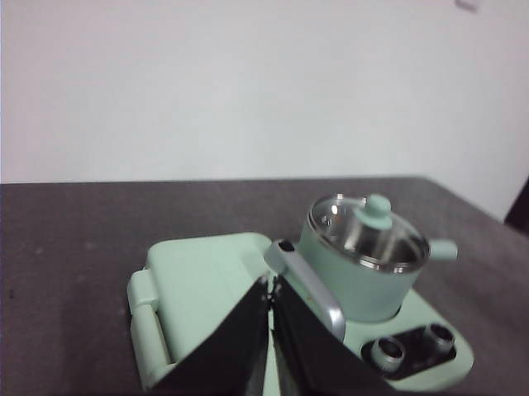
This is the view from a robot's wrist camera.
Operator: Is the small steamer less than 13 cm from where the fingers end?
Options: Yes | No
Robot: No
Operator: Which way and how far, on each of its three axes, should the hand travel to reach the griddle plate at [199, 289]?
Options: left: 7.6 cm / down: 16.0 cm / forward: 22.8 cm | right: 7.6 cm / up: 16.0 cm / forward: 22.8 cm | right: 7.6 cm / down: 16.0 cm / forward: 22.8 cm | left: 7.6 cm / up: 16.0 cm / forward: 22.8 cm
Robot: left: 7.6 cm / down: 16.0 cm / forward: 22.8 cm
